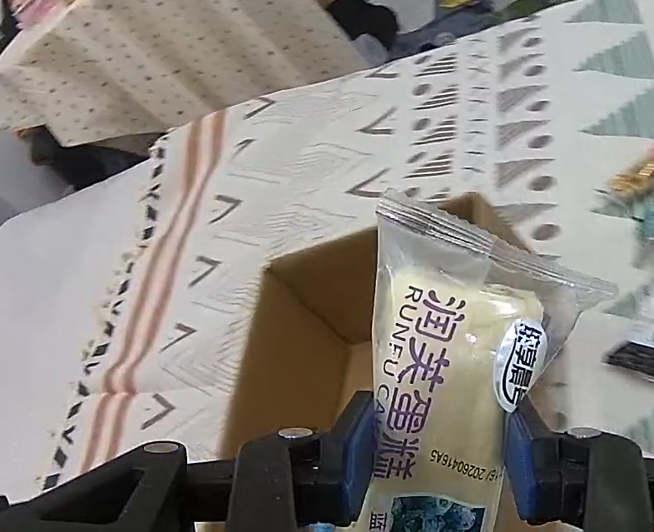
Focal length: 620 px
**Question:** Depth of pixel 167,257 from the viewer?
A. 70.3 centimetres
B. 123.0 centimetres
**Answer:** A

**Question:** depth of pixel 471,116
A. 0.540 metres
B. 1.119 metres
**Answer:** A

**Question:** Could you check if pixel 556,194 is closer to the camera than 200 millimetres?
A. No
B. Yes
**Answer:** A

